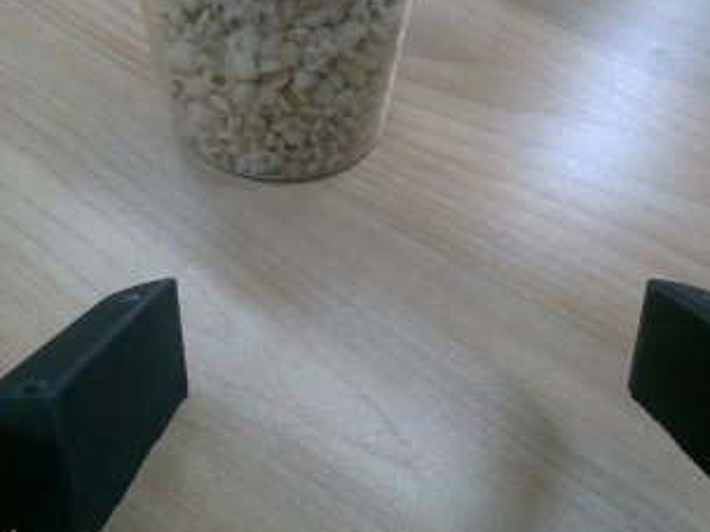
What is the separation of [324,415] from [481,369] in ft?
0.127

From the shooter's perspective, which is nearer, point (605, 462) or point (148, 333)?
point (148, 333)

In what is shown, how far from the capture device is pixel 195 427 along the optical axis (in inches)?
4.15

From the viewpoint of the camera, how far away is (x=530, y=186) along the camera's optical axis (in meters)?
0.154

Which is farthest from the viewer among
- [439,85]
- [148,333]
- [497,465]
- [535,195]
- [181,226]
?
[439,85]

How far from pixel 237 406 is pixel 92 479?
0.047 meters

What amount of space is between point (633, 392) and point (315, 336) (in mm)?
67

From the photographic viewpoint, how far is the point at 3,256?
4.76 inches

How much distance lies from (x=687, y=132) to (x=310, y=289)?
5.81 inches

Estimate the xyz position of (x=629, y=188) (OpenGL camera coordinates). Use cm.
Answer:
(8.7, 2.4, -15.9)

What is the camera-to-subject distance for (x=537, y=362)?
0.403 ft

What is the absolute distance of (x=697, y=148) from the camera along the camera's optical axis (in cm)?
17.3

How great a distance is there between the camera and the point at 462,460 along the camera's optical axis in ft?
0.355

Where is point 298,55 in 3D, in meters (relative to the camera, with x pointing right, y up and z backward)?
(-0.012, 0.046, -0.112)

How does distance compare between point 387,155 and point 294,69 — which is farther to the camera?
point 387,155

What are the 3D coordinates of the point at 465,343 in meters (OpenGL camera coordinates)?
(0.027, -0.019, -0.123)

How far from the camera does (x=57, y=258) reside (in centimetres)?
12.2

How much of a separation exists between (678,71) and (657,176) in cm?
6.3

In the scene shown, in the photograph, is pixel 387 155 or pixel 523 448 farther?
pixel 387 155

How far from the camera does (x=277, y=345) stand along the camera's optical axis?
4.63 inches

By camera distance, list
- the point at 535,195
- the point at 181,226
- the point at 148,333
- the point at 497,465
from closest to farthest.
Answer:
the point at 148,333 → the point at 497,465 → the point at 181,226 → the point at 535,195

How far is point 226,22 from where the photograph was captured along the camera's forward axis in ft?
0.349

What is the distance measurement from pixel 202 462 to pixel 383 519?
3.8 centimetres
